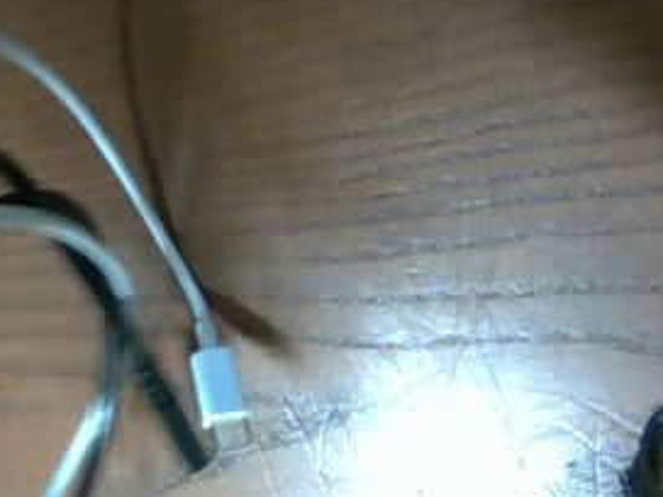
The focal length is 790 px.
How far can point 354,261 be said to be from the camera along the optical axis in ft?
0.57

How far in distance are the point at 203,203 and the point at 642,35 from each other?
0.307ft

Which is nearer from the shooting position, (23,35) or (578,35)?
(578,35)

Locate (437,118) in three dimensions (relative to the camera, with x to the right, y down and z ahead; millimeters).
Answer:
(20, -26, 161)

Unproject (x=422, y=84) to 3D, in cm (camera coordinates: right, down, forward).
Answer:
(1.7, -3.3, 16.0)

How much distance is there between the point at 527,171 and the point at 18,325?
0.13 metres

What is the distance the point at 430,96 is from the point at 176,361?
8.7 centimetres

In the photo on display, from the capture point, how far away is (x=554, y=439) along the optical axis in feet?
0.55

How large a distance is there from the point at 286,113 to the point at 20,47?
0.232ft

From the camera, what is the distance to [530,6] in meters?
0.15

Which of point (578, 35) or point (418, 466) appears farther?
point (418, 466)

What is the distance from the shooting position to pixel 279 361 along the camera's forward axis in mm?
183

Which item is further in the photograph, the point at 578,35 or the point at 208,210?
the point at 208,210

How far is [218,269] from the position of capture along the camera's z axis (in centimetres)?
18.2

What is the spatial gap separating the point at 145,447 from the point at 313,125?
3.71 inches

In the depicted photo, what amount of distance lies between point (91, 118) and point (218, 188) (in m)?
0.04

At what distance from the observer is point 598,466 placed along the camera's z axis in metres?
0.17

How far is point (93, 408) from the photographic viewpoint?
0.20m

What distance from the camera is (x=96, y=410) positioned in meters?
0.20

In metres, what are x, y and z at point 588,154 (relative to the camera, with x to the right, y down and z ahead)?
(0.047, -0.018, 0.154)

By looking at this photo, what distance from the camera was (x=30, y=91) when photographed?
18.6cm
